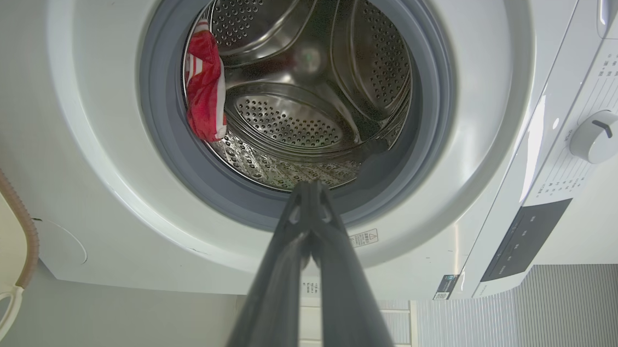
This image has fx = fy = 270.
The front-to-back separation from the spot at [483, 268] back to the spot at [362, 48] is 8 inches.
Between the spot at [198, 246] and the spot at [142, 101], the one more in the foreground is the spot at [142, 101].
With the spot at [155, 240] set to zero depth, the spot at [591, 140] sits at -5 inches.
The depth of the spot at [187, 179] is 14 inches.
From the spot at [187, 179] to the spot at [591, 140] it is 19 inches.
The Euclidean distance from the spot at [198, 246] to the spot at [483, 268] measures 17 inches.
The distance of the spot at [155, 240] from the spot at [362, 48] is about 22 inches.
